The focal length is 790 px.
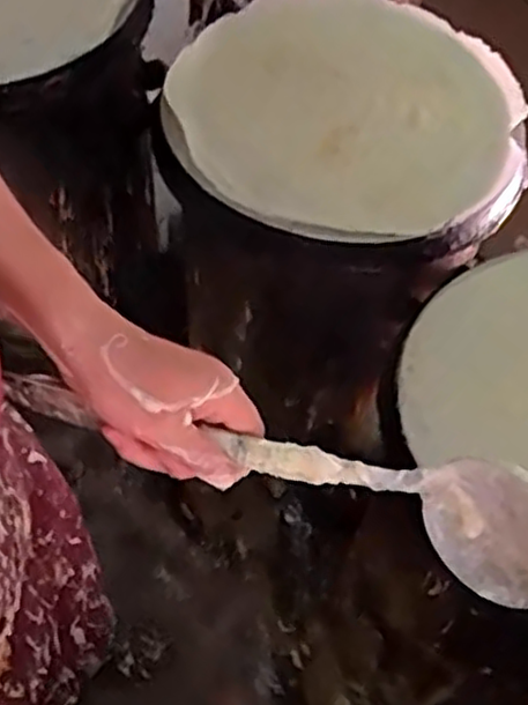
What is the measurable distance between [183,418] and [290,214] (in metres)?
0.425

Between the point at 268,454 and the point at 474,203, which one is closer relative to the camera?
the point at 268,454

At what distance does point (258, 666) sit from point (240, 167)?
862 millimetres

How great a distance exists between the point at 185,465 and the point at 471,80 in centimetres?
68.9

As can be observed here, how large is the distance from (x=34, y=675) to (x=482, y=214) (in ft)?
2.069

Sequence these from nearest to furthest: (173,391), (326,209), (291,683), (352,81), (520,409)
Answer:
(173,391), (520,409), (326,209), (352,81), (291,683)

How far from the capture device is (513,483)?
1.441ft

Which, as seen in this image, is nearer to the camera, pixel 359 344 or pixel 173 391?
pixel 173 391

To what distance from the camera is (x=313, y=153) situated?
87.6 cm

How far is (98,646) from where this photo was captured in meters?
0.789

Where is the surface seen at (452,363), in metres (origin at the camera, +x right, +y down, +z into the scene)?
(0.167, 0.013, 0.722)

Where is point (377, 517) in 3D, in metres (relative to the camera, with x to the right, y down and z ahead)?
(0.126, 0.186, 0.875)

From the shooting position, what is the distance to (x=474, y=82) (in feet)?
3.146

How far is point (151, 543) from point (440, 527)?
1.030 m

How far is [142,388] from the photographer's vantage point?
41.9 centimetres

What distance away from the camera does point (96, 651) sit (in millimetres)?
785

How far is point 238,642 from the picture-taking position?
133.9 centimetres

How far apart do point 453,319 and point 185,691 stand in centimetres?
84.0

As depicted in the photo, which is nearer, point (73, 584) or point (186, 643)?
point (73, 584)

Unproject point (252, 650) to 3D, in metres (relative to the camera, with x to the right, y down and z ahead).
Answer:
(-0.020, 0.522, 1.333)

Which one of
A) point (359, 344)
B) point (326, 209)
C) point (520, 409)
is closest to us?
point (520, 409)

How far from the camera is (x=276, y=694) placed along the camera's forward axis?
128.3cm

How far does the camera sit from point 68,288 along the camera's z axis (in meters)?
0.433
